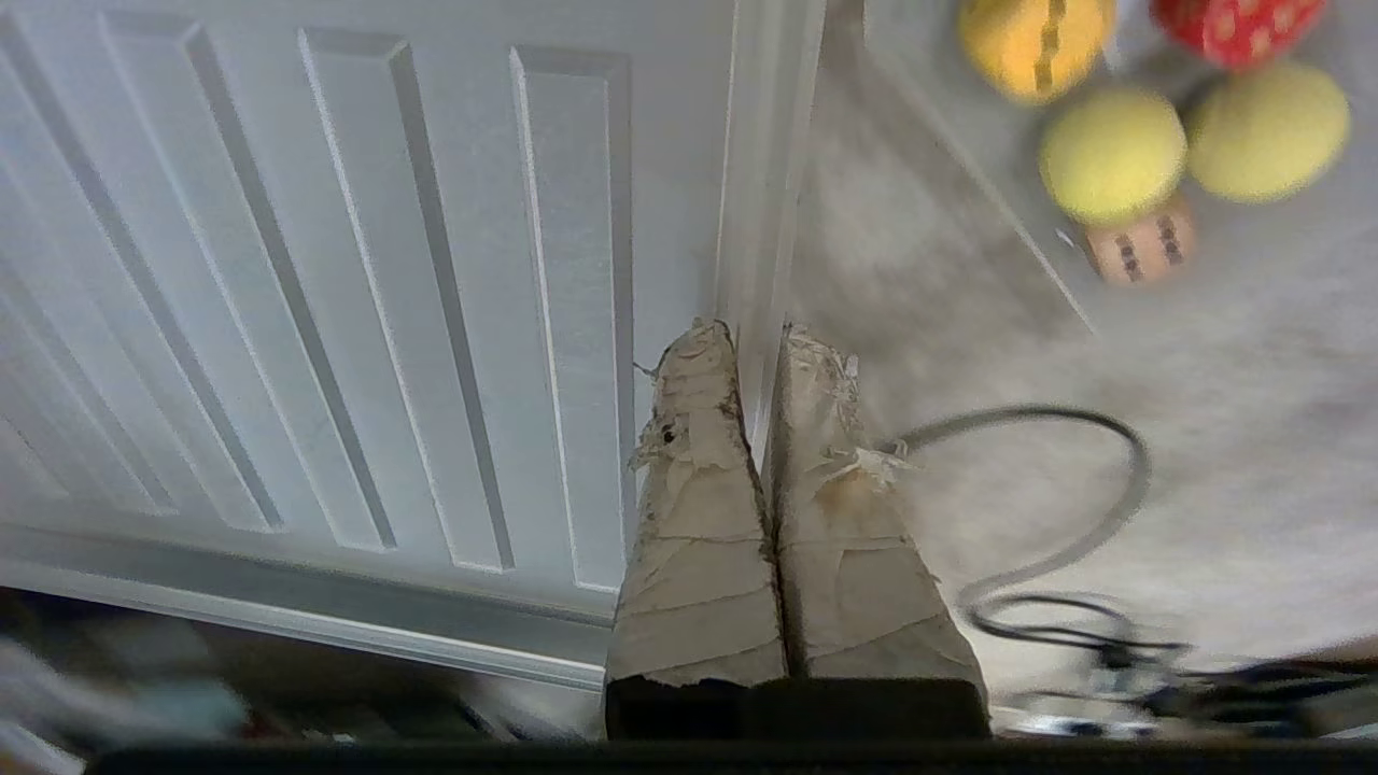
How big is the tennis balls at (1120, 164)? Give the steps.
Physical span ≈ 6.7 cm
Edges: (1078, 100), (1149, 209)
Span in pixels = √((1149 − 1078)² + (209 − 100)²) = 130 px
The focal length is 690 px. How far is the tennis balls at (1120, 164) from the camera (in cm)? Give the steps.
Distance = focal length × physical span ÷ span in pixels = 690 × 6.7 ÷ 130 = 35.6 cm
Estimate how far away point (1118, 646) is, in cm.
81.2
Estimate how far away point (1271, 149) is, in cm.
33.4
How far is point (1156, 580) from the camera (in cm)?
71.4
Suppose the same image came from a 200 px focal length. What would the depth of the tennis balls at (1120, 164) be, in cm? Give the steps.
Distance = focal length × physical span ÷ span in pixels = 200 × 6.7 ÷ 130 = 10.3 cm
